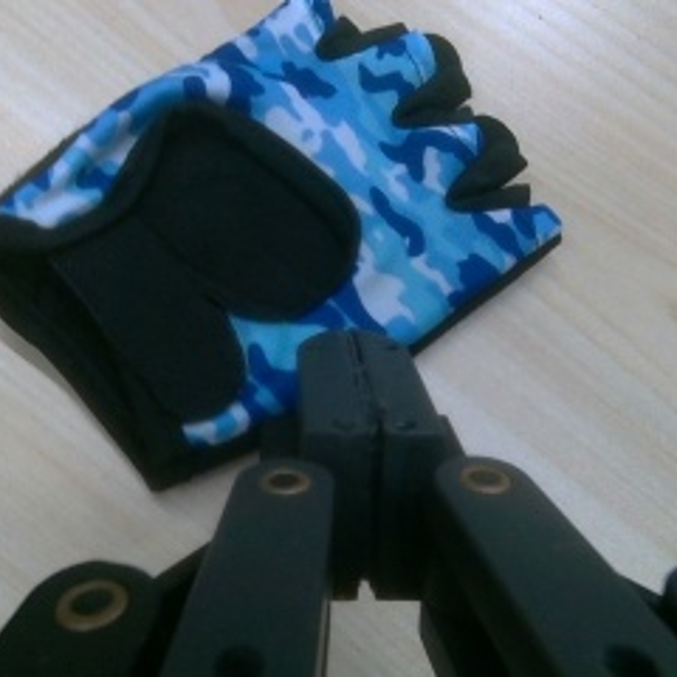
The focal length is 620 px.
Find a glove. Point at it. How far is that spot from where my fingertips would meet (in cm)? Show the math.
Where the fingertips would meet: at (337, 374), depth ≈ 11.2 cm
Glove: at (280, 204), depth ≈ 13.7 cm
Ahead = object depth - fingertip depth = 13.7 - 11.2 = 2.5 cm
Right of the fingertips ≈ -1.1 cm
Down from the fingertips ≈ -3.6 cm
Distance = √(ahead² + right² + down²) = √(2.5² + (-1.1)² + (-3.6)²) = 4.5 cm
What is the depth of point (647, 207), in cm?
16.1
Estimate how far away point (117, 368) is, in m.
0.120
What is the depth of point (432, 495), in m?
0.070
